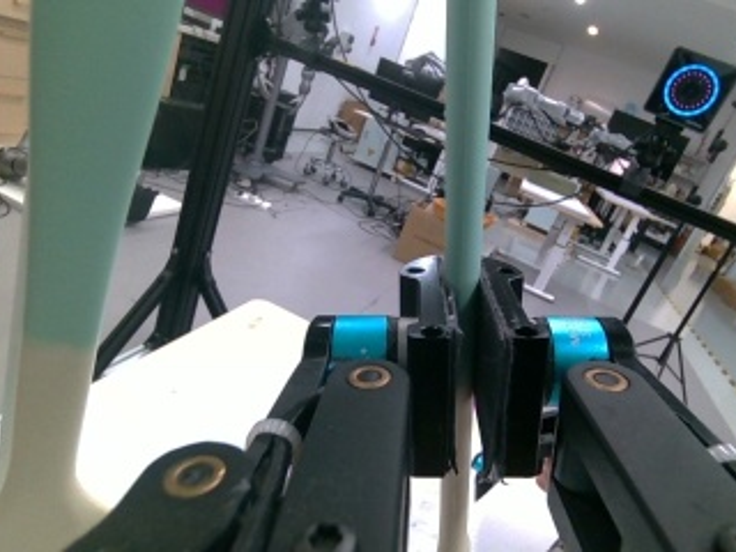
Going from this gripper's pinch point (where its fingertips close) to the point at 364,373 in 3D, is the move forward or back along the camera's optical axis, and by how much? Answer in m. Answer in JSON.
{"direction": "back", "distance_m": 0.042}

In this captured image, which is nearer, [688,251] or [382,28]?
[382,28]

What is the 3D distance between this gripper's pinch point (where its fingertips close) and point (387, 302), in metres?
2.434

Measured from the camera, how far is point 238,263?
7.824ft

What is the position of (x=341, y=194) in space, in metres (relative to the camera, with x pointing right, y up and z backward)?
(-0.211, 0.679, -4.189)

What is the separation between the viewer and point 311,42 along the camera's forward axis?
1266 mm

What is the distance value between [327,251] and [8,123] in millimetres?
1653

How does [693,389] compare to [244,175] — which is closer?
[693,389]

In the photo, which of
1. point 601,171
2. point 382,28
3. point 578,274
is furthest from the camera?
point 382,28

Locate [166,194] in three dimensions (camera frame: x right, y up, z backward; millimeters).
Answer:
(-1111, 454, -2865)

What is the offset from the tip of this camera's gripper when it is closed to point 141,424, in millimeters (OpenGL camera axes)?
(-234, -135, -383)

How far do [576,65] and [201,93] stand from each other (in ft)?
12.449

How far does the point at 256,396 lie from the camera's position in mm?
583

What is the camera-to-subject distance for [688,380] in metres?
2.965

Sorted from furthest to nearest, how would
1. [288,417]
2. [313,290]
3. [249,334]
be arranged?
[313,290] → [249,334] → [288,417]

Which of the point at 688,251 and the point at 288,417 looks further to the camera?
the point at 688,251

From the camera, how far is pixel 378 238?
11.412ft

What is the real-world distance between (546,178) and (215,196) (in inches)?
138.88

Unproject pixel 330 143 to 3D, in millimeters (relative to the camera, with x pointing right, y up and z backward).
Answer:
(-346, 1241, -4726)

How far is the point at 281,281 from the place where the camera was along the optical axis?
93.23 inches

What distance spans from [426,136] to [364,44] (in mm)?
1146

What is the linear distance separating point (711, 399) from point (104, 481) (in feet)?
10.965

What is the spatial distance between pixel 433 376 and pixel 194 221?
1.450 metres

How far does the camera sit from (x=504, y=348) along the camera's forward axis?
0.249 feet

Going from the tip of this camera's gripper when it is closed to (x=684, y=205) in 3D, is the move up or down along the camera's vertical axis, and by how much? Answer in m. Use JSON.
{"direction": "up", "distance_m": 0.158}

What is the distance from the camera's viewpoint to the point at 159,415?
511mm

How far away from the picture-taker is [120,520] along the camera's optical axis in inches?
1.96
